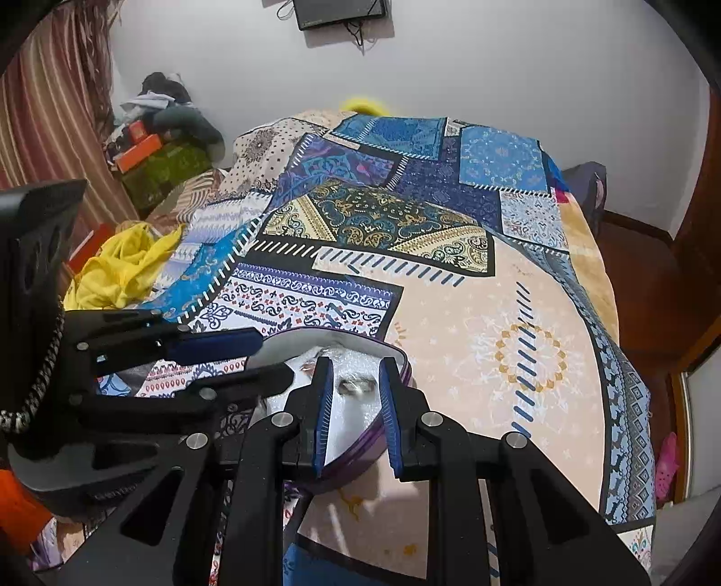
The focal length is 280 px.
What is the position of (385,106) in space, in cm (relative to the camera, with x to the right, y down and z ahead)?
(16.1, -90.7, 108.3)

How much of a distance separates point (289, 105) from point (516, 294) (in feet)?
4.816

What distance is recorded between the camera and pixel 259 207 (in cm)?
45.8

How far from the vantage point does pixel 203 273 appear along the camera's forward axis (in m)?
0.269

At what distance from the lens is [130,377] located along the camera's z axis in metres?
0.178

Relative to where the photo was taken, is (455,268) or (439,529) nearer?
(439,529)

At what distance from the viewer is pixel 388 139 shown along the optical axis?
0.587 metres

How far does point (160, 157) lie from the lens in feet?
3.654

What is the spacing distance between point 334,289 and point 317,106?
1.338 metres

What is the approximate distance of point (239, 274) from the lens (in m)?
0.267

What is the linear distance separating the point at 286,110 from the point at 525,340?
1518mm

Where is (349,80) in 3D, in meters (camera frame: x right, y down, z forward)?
(-0.007, -1.021, 1.010)

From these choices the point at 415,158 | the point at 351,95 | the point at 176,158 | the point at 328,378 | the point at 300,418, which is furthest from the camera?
the point at 176,158

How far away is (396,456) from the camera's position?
6.9 cm

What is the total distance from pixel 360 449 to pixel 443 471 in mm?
68

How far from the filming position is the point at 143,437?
7.0 cm

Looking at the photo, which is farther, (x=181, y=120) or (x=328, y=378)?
(x=181, y=120)
